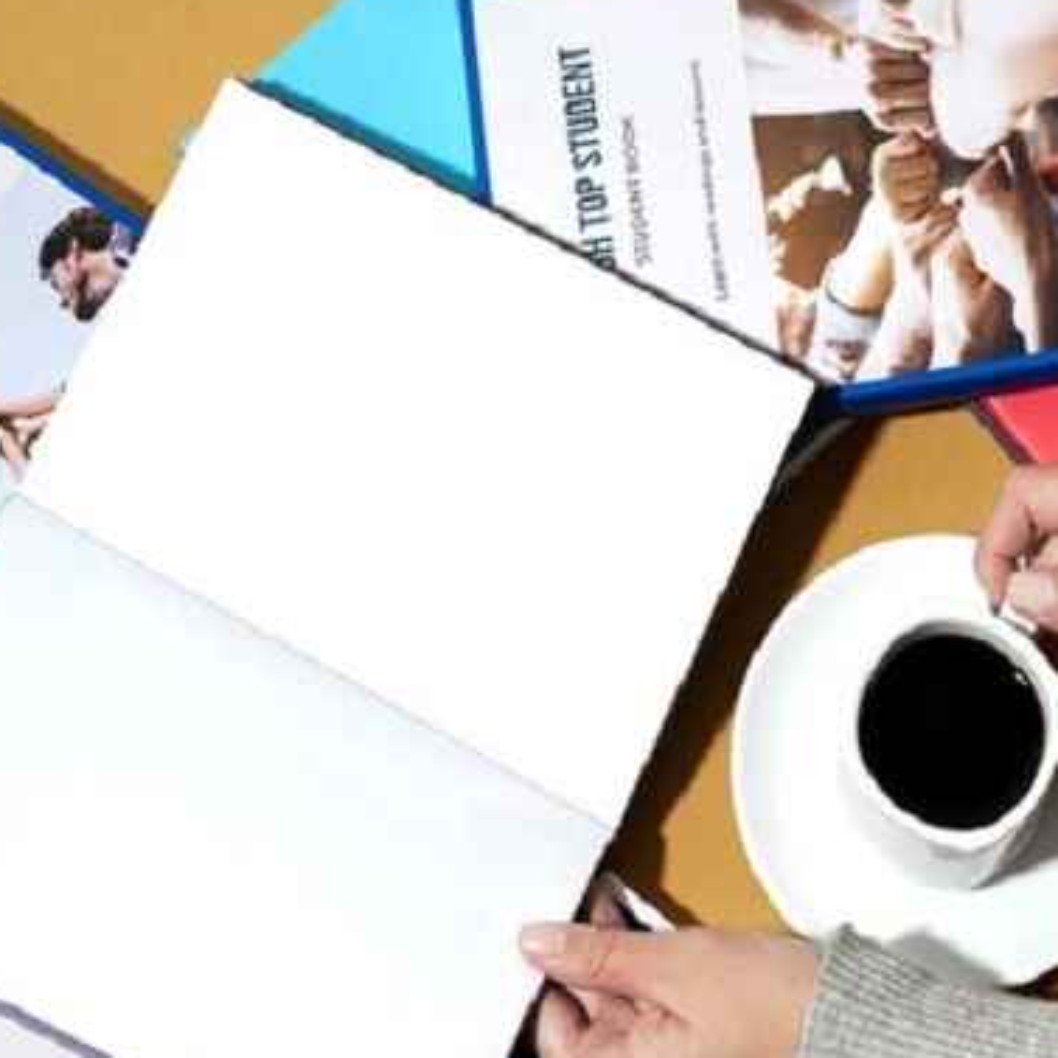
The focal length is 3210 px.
Query: What is the depth value of the white saucer? Answer in a sentence.
Result: Looking through the camera, the white saucer is about 1.040 metres away.
Query: Check whether the width of the book lying flat located at [310, 649] is under 0.4 metres. Write 1 for yes and 0 for no.
Result: 1
Query: need distance the book lying flat located at [310, 649] to the white saucer located at [832, 829]
Answer in a sentence.
Result: The estimated distance from the white saucer located at [832, 829] to the book lying flat located at [310, 649] is 0.178 metres.
